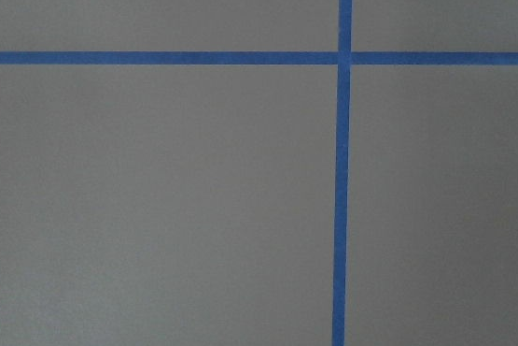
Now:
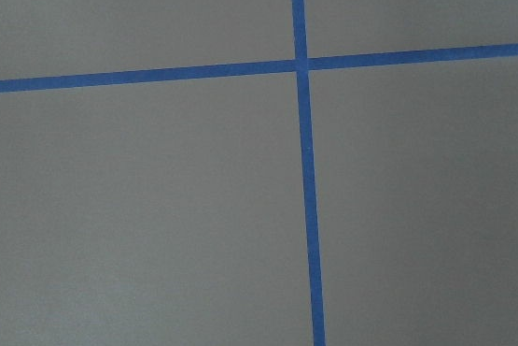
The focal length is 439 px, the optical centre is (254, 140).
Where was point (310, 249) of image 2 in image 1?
[336, 250]
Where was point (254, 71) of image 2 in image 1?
[293, 61]
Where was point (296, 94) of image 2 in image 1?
[335, 89]
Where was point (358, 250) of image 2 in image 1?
[386, 255]
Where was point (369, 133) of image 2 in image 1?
[408, 135]
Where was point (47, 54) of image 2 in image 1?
[77, 27]
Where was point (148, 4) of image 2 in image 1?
out of view
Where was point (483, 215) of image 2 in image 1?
out of view
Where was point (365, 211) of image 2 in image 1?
[397, 216]
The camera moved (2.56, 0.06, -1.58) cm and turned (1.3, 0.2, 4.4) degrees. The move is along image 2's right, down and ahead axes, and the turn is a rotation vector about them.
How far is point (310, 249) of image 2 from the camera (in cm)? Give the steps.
Match in image 1: (336, 250)
Lens distortion: small
Without the rotation = (336, 250) rotated by (-1.3, -0.2, -4.4) degrees = (344, 254)
Parallax in x = 344 - 310 = 34 px
Pixels from centre = 344 - 254 = 90 px
Depth = (focal length × move right - pixels from centre × move ahead) / parallax = (439 × 2.56 - 90 × (-1.58)) / 34 = (1123.84 - (-142.2)) / 34 = 1266.04 / 34 = 37.2 cm
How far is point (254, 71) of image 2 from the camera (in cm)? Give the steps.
Match in image 1: (293, 61)
Lens distortion: small
Without the rotation = (293, 61) rotated by (-1.3, -0.2, -4.4) degrees = (286, 69)
Parallax in x = 286 - 254 = 32 px
Pixels from centre = 286 - 254 = 32 px
Depth = (focal length × move right - pixels from centre × move ahead) / parallax = (439 × 2.56 - 32 × (-1.58)) / 32 = (1123.84 - (-50.56)) / 32 = 1174.4 / 32 = 36.7 cm
